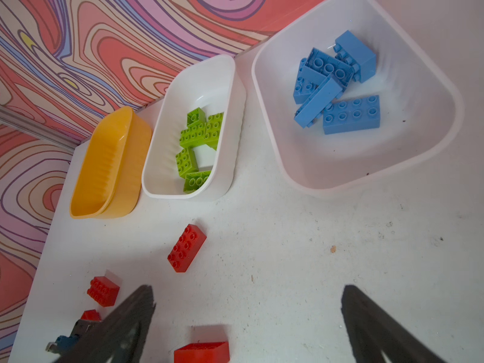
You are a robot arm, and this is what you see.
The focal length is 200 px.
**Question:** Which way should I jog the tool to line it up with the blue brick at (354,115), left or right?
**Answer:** right

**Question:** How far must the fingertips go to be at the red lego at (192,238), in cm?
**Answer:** around 23.7 cm

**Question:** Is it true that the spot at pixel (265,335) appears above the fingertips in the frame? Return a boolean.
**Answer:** false

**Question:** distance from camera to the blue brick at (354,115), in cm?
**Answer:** around 25.0 cm

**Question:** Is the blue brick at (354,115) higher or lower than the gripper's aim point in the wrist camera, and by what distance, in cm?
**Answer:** up: 4.2 cm

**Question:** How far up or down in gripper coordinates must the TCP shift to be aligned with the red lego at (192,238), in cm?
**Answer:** down: 13.0 cm

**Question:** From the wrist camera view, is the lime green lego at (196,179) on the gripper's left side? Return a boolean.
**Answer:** true

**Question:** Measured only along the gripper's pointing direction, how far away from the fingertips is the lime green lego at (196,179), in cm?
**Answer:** around 26.1 cm

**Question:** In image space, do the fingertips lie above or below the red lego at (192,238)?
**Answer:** below

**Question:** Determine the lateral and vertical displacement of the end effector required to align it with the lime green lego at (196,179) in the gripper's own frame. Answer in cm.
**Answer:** left: 8.1 cm / down: 7.2 cm

